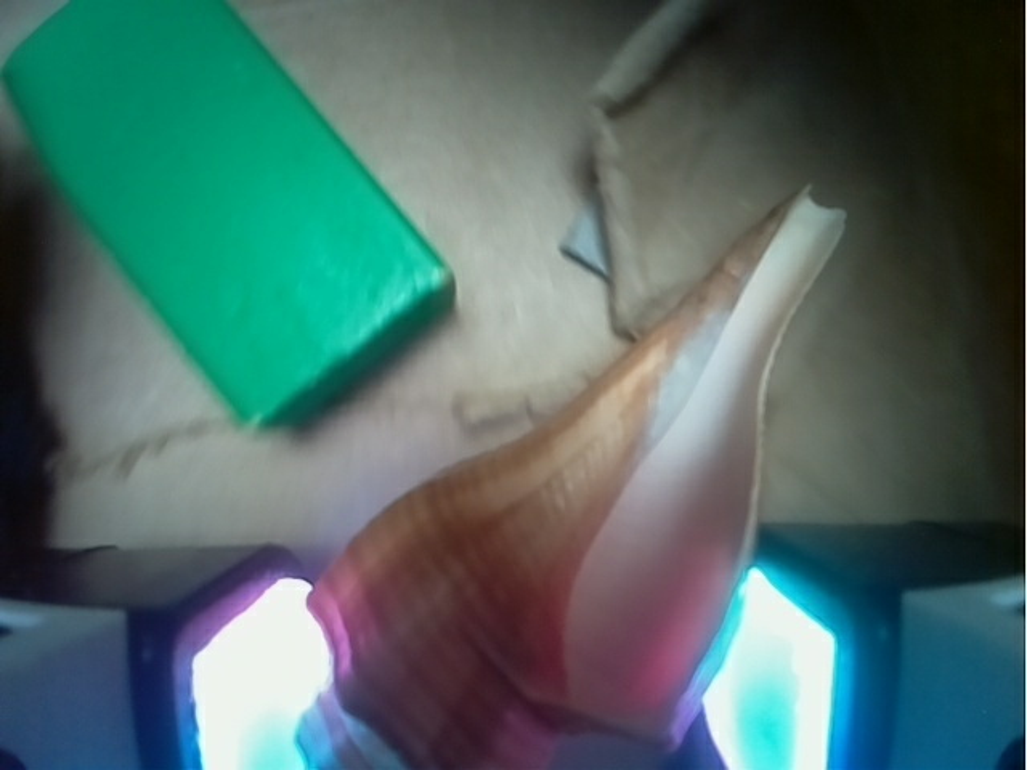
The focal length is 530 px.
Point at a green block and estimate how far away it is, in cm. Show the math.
Pixel: (233, 207)
Edge pixels: (120, 265), (315, 111)
Apparent size = √((315 - 120)² + (265 - 111)²) = 248 px
Actual size ≈ 2.9 cm
Distance from the camera = focal length × actual size / apparent size = 530 × 2.9 / 248 = 6.2 cm
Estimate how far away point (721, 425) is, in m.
0.067
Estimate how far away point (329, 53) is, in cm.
7.2
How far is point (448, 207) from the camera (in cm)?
7.2
